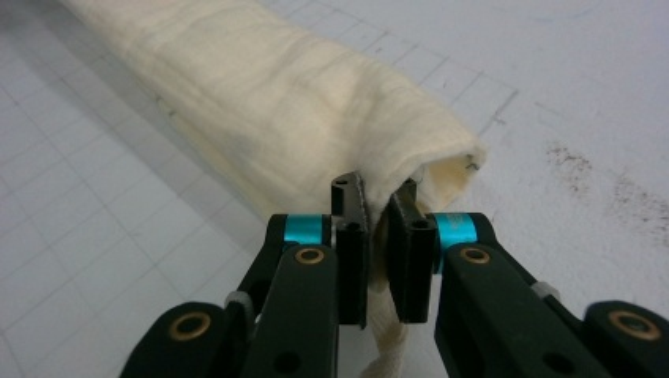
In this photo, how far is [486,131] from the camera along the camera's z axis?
0.496 feet

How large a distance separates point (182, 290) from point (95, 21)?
0.145 metres

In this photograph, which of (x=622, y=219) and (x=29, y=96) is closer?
(x=622, y=219)

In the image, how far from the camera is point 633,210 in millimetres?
127

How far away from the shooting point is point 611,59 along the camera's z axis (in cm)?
17.3

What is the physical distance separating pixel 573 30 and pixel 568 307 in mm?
158

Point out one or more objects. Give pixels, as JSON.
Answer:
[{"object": "cloth", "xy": [292, 101]}]

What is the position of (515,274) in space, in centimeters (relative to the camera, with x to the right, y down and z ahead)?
(3.3, 1.6, 6.3)

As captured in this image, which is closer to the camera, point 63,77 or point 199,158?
point 199,158

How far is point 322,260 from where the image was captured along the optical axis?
0.067 m

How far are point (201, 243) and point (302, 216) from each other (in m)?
0.061

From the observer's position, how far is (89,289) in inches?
4.76

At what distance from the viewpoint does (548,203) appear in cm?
13.0

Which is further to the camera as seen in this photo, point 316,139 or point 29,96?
point 29,96

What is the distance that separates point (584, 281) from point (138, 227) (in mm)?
163

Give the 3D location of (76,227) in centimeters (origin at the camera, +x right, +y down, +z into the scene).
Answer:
(-10.2, 1.6, 13.5)

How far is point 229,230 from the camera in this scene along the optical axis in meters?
0.131

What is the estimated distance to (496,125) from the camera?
0.153m
